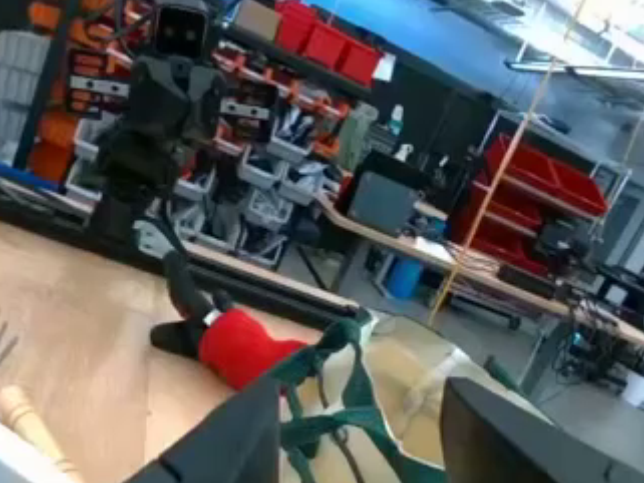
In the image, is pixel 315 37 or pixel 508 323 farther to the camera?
pixel 508 323

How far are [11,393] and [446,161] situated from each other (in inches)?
155.22

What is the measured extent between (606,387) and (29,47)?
373.1 cm

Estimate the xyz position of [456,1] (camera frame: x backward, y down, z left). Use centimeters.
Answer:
(-478.1, -169.2, -94.1)

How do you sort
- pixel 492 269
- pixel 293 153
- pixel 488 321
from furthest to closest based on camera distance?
pixel 488 321 > pixel 492 269 > pixel 293 153

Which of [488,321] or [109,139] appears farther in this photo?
[488,321]

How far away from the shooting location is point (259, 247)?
231.9 centimetres

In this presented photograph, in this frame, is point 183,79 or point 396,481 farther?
point 183,79

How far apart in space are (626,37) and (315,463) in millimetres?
5115

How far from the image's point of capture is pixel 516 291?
2.50 m

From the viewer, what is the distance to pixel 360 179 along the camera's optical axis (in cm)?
226.7

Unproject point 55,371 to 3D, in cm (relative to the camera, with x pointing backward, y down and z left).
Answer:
(-45.3, 9.4, 19.3)

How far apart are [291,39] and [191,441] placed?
7.245ft

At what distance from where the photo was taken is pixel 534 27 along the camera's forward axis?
4776mm

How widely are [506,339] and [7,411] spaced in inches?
163.71

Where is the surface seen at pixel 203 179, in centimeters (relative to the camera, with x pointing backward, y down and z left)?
(-218.4, -20.5, 39.9)

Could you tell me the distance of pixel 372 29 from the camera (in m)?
4.81

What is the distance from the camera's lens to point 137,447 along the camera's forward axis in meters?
0.41

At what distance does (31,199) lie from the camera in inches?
28.17

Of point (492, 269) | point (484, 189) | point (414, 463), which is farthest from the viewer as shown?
point (484, 189)

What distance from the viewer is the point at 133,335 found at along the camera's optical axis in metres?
0.56

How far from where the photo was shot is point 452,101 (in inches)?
161.62

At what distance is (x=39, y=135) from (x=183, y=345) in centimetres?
217.5
